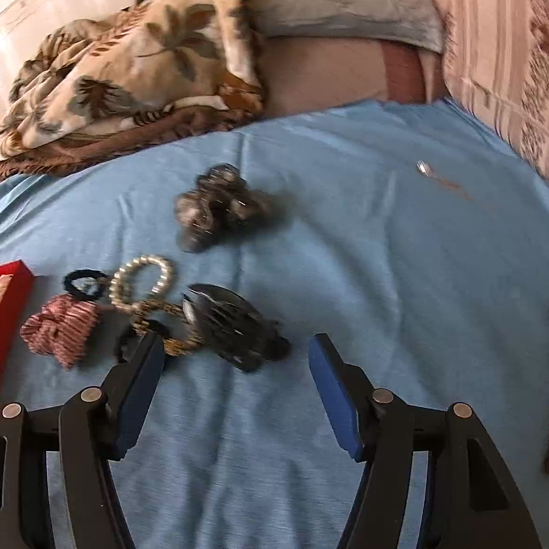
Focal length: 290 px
Find the real distance, not the image one, between the pink striped scrunchie at (62, 330) and the flowery blanket at (128, 63). Roughly is fine.

44 cm.

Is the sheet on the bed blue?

Yes, it's blue.

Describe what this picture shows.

A two-fingered black gripper reaches over a bed where a hair claw clip, scrunchies and other hair ties lie, with a patterned blanket and pillows behind them.

how wide would u say the gray scrunchie at (222, 212) is
Roughly is fine.

8 cm.

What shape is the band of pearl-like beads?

It is shaped like a ring.

